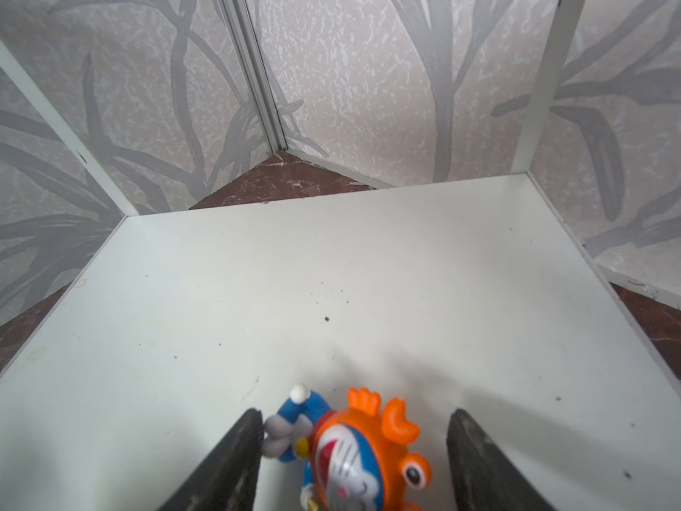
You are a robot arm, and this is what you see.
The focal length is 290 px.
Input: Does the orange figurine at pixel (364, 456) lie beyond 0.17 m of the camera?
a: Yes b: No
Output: b
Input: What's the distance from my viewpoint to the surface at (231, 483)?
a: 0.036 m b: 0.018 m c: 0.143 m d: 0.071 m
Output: d
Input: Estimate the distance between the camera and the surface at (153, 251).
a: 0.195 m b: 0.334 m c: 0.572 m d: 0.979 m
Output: a
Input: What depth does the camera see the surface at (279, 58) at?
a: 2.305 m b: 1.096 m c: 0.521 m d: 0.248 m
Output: c
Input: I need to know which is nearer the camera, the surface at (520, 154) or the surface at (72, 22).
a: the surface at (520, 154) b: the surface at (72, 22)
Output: a
